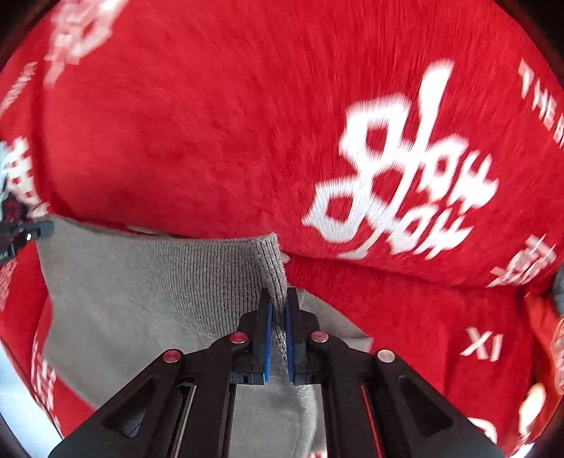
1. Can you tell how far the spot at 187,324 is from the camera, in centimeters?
15.2 centimeters.
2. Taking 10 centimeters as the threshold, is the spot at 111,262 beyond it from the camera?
Yep.
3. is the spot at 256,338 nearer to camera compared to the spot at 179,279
Yep.
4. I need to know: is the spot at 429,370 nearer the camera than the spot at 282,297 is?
Nope.
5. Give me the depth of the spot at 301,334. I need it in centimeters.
8.1 centimeters.
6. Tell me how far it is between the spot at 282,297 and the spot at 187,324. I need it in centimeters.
9.3 centimeters.
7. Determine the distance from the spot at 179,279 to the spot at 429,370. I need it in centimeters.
35.7 centimeters.
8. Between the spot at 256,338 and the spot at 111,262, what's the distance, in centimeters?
18.4 centimeters.
